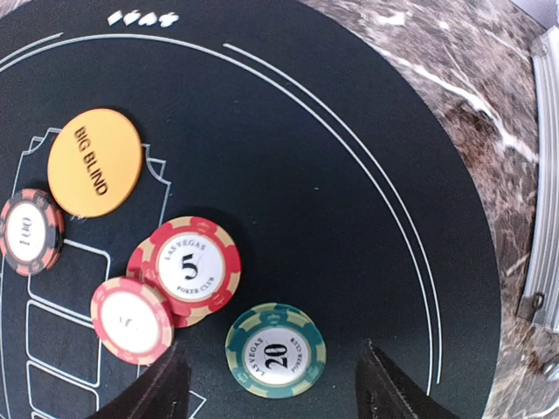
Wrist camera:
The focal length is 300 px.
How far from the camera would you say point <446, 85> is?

13.8 cm.

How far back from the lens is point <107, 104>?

12.0 cm.

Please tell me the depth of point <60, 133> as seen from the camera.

11.3 cm.

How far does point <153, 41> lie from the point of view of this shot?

12.4 cm.

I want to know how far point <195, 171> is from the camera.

12.2 cm.

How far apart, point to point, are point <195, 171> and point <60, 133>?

7.0 cm.

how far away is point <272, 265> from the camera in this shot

12.1 cm.

